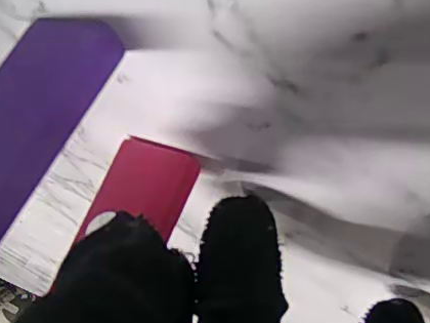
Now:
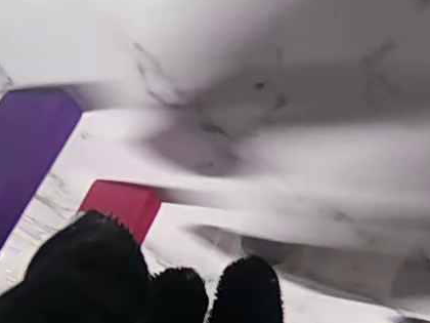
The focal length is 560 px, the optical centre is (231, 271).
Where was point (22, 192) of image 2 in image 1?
[46, 147]
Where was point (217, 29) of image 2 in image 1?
out of view
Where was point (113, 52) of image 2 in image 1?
out of view
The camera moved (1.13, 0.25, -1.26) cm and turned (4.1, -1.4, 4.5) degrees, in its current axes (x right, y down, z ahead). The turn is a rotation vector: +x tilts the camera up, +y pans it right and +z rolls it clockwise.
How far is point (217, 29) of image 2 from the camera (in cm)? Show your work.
In image 1: out of view, so can't triangulate
Depth by eye ≈ 7.5 cm
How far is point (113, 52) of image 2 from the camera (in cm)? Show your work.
In image 1: out of view, so can't triangulate
Depth by eye ≈ 9.0 cm
